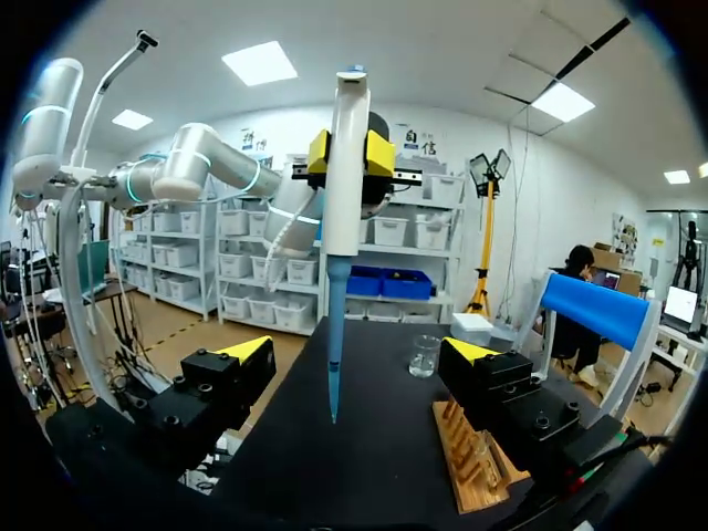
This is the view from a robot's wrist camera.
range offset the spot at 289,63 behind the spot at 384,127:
1.3 m
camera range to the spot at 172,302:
2.2 m
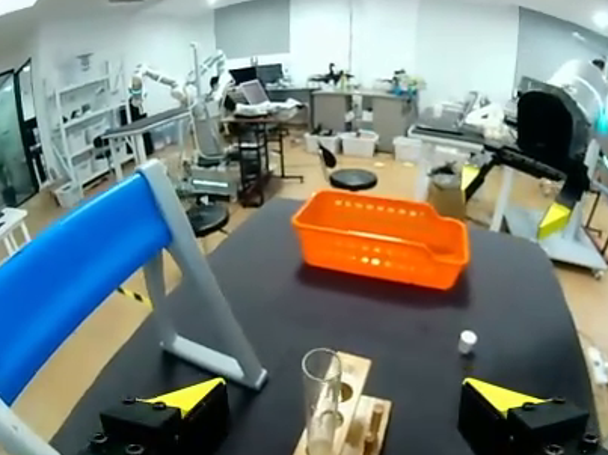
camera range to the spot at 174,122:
5.1 m
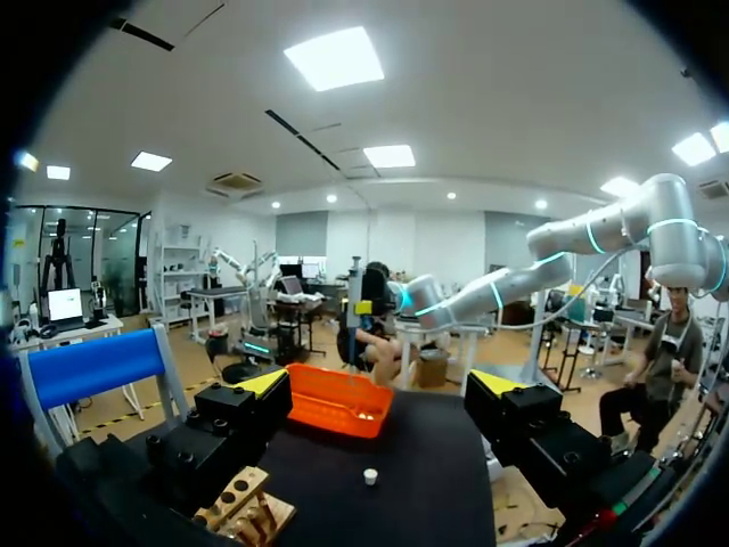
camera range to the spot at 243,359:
2.5 m
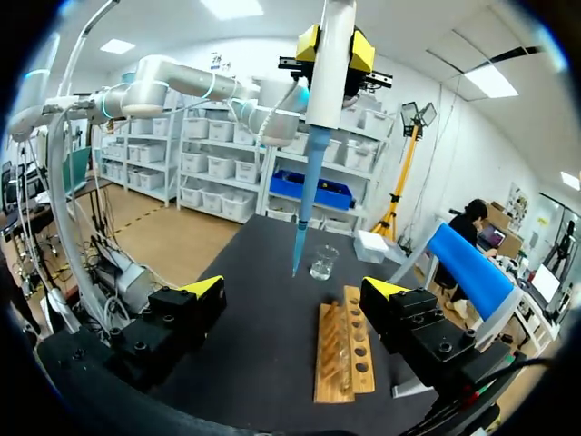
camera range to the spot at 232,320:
0.3 m
